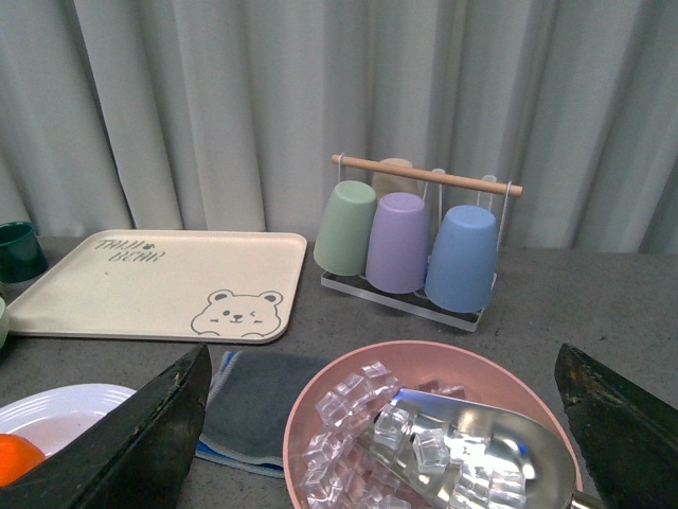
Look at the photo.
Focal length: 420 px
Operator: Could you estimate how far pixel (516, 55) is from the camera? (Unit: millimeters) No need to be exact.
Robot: 574 millimeters.
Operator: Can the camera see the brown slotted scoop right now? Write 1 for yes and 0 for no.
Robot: 0
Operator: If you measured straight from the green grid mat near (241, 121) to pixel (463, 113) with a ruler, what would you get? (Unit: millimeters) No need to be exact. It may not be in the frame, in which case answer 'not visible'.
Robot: not visible
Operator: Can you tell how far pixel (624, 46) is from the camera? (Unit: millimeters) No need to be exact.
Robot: 555 millimeters.
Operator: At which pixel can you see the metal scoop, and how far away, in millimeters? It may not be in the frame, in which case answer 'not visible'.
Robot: (424, 435), 313 millimeters
